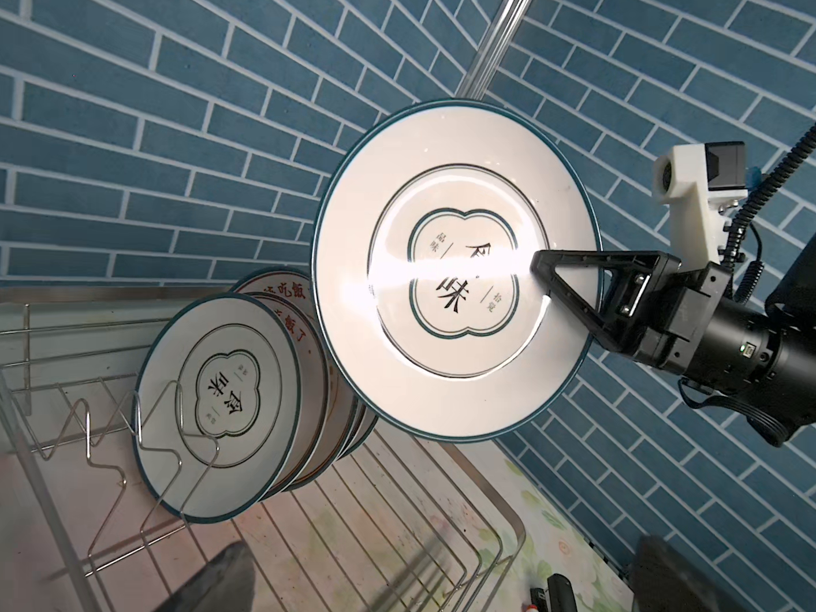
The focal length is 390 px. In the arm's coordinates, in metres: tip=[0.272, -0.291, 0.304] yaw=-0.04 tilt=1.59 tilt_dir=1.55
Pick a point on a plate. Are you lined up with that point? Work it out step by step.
Plate: at (454, 345)
Where the gripper would land, going straight down: below the image
Offset right in the image ≈ 0.022 m
Offset up in the image ≈ 0.154 m
Image right, in the arm's axes = (cos(yaw), sin(yaw)) = (cos(-0.04), sin(-0.04)) = (0.999, -0.040)
Image up, in the arm's axes = (-sin(yaw), cos(yaw)) = (0.040, 0.999)
Move = offset right · image right + offset up · image up = 0.022 · (0.999, -0.040) + 0.154 · (0.040, 0.999) = (0.028, 0.153) m
Target = tip + move = (0.272, -0.291) + (0.028, 0.153) = (0.300, -0.138) m
Length of the move = √(0.028² + 0.153²) = 0.156 m
Lined up (within 0.02 m)? 0.156 ≥ 0.02, so no
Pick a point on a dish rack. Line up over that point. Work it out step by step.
Dish rack: at (385, 549)
Where the gripper would land, going straight down: below the image
Offset right in the image ≈ 0.103 m
Offset up in the image ≈ 0.229 m
Image right, in the arm's axes = (cos(yaw), sin(yaw)) = (cos(-0.04), sin(-0.04)) = (0.999, -0.040)
Image up, in the arm's axes = (-sin(yaw), cos(yaw)) = (0.040, 0.999)
Move = offset right · image right + offset up · image up = 0.103 · (0.999, -0.040) + 0.229 · (0.040, 0.999) = (0.112, 0.225) m
Target = tip + move = (0.272, -0.291) + (0.112, 0.225) = (0.384, -0.066) m
Length of the move = √(0.112² + 0.225²) = 0.251 m
Already lined up (within 0.02 m)? 0.251 ≥ 0.02, so no
